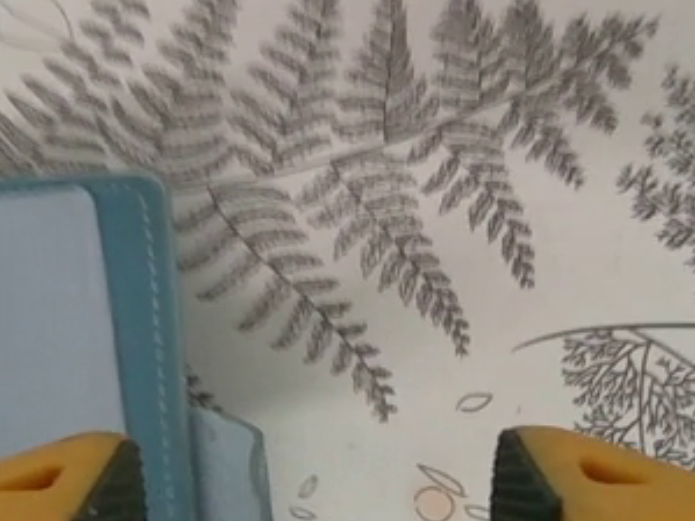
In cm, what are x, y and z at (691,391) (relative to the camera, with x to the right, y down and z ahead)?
(6.4, 2.4, 17.7)

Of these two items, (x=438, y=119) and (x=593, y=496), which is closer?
(x=593, y=496)

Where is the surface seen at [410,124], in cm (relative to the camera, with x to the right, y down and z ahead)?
(1.2, -2.6, 17.5)

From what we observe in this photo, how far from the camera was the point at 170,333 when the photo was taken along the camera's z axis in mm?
167

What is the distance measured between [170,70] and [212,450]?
0.074 meters

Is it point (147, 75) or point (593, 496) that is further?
point (147, 75)

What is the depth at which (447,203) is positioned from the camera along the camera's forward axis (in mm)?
177

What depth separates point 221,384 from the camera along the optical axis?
186mm

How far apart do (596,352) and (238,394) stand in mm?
70

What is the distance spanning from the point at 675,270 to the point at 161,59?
0.350ft

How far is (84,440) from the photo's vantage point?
0.089 m

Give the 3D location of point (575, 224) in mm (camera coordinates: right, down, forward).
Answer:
(43, -7, 175)

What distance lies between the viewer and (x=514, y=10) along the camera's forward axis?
0.558ft

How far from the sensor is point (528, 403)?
18.0cm

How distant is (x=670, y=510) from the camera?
3.01 inches

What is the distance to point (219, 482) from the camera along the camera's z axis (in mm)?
180

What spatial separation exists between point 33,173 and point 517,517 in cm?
13.0

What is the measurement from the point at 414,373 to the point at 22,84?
0.098m

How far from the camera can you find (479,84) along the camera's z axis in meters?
0.173
